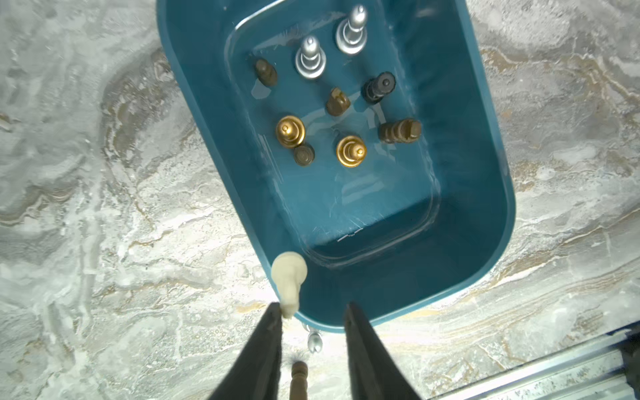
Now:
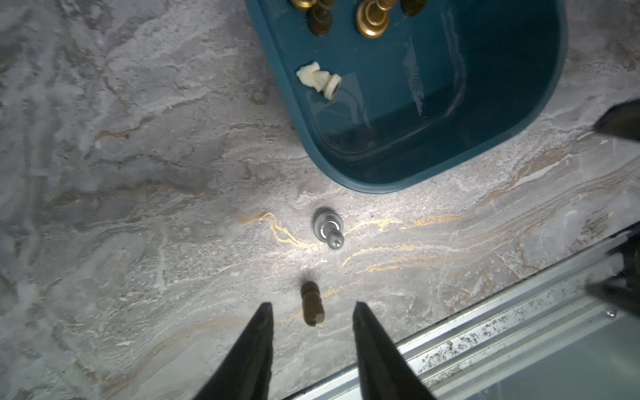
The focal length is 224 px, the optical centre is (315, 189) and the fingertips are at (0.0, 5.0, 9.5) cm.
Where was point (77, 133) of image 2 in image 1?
[116, 243]
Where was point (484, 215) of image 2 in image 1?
[465, 311]
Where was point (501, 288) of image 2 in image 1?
[485, 376]
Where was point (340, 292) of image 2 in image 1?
[326, 371]
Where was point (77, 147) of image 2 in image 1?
[116, 253]
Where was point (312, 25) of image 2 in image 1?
[297, 160]
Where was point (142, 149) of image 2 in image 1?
[163, 254]
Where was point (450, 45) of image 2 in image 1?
[427, 165]
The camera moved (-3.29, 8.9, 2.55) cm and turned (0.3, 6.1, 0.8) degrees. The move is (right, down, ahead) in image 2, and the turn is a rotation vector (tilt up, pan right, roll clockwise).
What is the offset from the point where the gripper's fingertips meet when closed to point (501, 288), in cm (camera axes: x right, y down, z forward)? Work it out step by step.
Match in image 1: (485, 376)
Lens distortion: small, but non-square pixels can throw off triangulation
Estimated depth ≈ 22.5 cm
Right of the camera ≈ 18.8 cm
Down from the camera ≈ 9.4 cm
Offset = (right, down, depth) - fingertips = (18.8, 9.4, 22.5) - (0.0, 5.0, 9.5) = (18.8, 4.4, 13.0) cm
Would closing now pinch that exact spot? no
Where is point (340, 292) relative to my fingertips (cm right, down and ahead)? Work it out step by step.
Match in image 1: (326, 371)
Lens distortion: small, but non-square pixels can throw off triangulation
Estimated depth ≈ 20.5 cm
Right of the camera ≈ 2.3 cm
Down from the camera ≈ 8.9 cm
Offset = (right, down, depth) - fingertips = (2.3, 8.9, 20.5) - (0.0, 5.0, 9.5) = (2.3, 3.9, 11.0) cm
Would closing now pinch that exact spot? no
